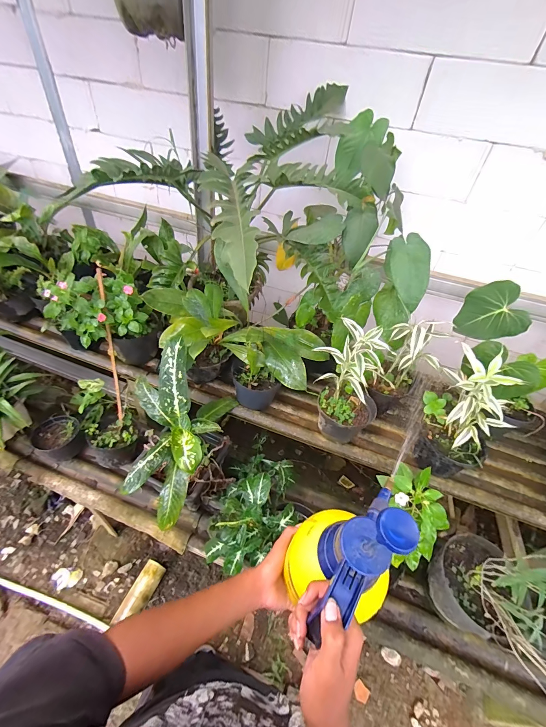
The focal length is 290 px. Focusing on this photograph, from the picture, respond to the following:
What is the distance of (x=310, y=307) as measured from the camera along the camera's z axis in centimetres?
104.4

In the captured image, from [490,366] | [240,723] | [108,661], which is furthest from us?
[490,366]

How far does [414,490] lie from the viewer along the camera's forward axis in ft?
2.477

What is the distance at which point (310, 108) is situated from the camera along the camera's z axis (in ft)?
3.546

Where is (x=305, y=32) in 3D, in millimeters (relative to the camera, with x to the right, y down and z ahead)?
(122, -1226, 1091)

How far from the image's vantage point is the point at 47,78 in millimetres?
1430

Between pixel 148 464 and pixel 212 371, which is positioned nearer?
pixel 148 464

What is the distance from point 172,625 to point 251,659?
1079 mm

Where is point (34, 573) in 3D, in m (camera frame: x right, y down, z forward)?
(-0.987, 0.872, 1.223)

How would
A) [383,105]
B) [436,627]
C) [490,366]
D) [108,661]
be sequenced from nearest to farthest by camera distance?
[108,661] → [490,366] → [436,627] → [383,105]

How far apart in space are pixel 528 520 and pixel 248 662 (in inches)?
43.33

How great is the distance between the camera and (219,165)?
0.847m

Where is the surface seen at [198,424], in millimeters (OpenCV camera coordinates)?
(-218, 176, 857)

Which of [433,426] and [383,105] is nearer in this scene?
[433,426]

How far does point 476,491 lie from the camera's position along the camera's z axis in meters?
0.864

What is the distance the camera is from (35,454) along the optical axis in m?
1.095

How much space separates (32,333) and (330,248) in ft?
3.866

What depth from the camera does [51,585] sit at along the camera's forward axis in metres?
1.199

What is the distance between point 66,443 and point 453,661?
1.360 metres

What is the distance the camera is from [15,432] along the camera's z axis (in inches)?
43.92

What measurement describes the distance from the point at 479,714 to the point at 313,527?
140.9cm

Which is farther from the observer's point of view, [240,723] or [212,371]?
[212,371]

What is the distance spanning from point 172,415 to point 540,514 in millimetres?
1074
